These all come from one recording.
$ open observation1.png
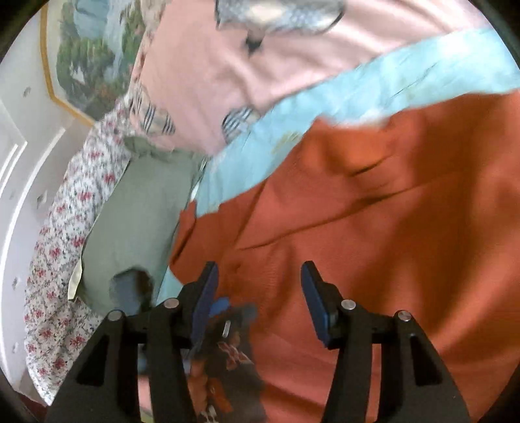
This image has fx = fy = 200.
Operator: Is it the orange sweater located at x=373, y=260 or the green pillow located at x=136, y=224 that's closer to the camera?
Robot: orange sweater
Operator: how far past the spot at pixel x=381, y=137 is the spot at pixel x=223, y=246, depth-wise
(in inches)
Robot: 7.2
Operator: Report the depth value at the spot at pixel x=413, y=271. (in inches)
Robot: 4.7
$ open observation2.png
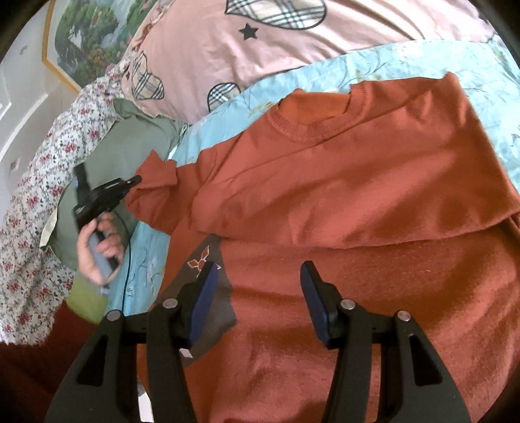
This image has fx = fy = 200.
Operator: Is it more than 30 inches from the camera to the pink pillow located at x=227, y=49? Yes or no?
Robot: no
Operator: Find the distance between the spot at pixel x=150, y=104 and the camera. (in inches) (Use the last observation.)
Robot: 22.3
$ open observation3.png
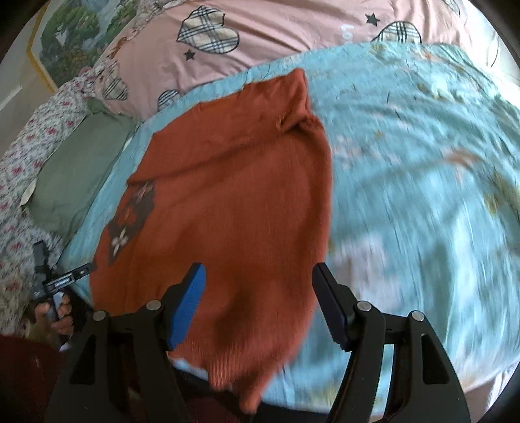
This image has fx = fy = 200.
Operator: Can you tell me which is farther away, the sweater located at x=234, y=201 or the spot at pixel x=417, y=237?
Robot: sweater located at x=234, y=201
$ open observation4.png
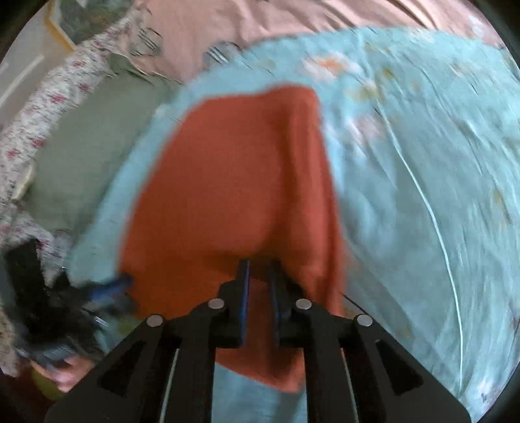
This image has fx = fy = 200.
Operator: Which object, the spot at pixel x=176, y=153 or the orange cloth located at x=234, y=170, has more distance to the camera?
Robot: spot at pixel x=176, y=153
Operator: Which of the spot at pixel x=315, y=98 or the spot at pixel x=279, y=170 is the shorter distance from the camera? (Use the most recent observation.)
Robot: spot at pixel x=279, y=170
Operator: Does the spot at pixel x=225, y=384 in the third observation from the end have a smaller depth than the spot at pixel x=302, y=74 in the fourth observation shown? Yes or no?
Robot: yes
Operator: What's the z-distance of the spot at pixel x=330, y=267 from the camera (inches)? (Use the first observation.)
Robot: 7.0
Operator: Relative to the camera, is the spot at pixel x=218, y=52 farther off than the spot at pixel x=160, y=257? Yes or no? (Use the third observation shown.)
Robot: yes
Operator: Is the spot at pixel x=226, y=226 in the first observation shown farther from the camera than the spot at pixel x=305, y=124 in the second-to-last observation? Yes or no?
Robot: yes
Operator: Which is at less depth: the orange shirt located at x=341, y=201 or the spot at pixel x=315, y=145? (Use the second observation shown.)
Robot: orange shirt located at x=341, y=201
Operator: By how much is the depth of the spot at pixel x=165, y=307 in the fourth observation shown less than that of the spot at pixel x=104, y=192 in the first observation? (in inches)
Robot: 15.2
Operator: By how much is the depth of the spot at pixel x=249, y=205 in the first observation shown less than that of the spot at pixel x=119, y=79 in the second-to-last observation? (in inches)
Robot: 8.2
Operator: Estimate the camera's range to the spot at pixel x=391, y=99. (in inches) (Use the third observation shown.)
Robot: 8.8
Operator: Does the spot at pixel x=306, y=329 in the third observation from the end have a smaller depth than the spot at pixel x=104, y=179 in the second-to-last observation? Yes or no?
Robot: yes
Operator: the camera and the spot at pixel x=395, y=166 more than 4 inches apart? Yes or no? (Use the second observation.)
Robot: yes
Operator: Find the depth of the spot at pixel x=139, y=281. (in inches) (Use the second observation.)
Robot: 14.5
